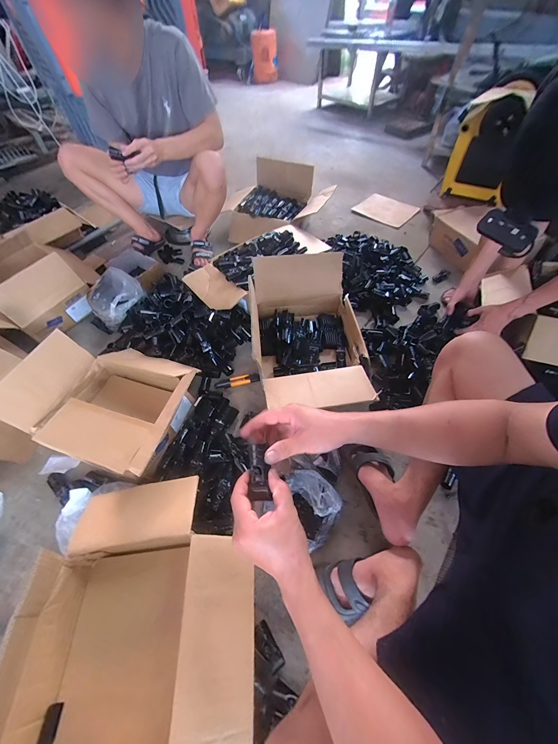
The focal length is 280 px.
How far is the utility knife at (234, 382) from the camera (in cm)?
94.7
